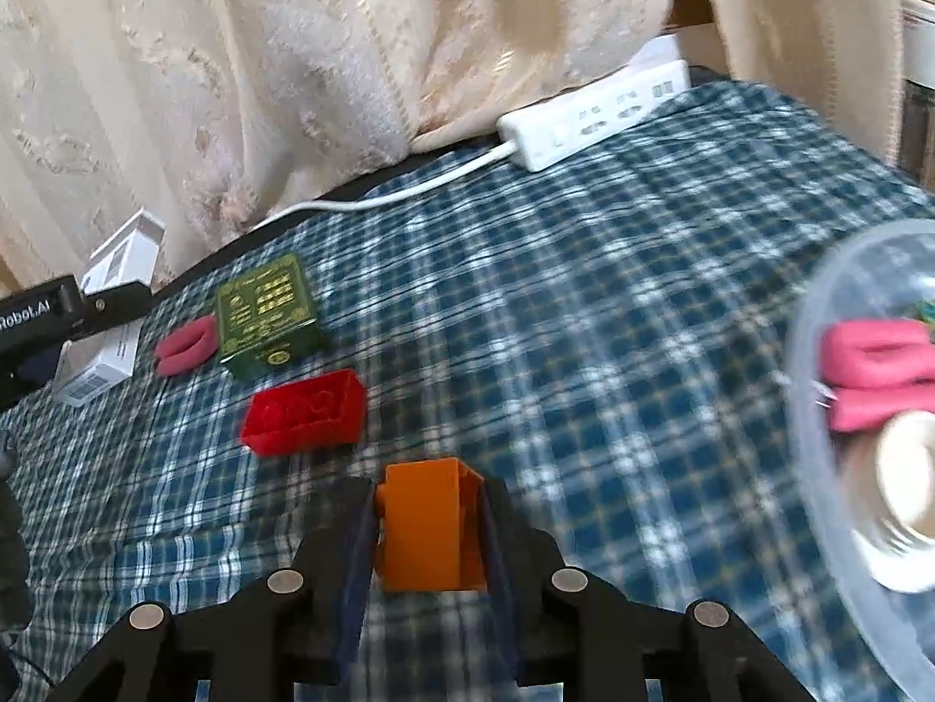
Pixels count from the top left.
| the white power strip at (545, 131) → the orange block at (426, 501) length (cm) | 30.6 |
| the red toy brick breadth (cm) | 3.7 |
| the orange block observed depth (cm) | 11.3 |
